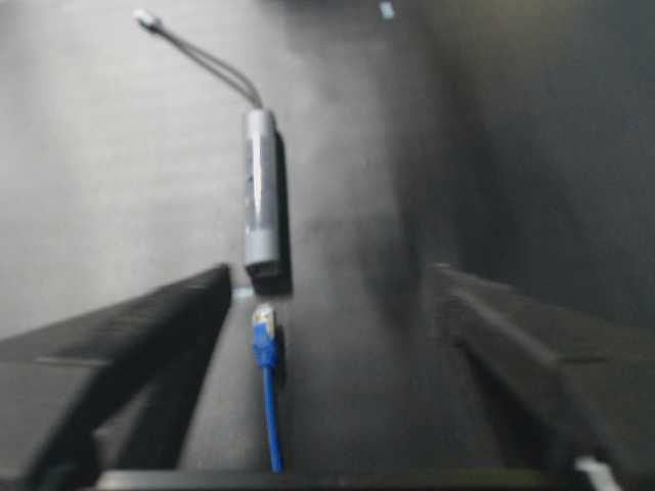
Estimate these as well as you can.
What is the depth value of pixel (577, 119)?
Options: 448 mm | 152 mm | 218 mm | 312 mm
448 mm
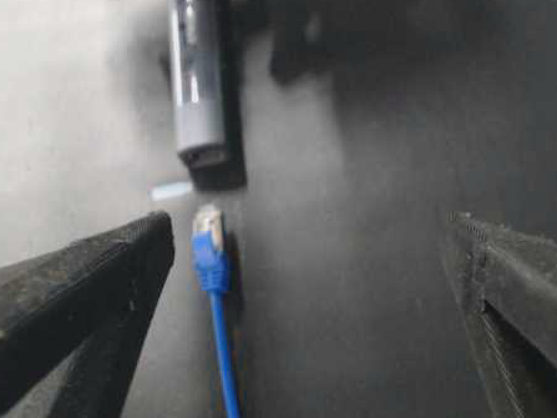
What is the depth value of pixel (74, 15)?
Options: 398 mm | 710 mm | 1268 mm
398 mm
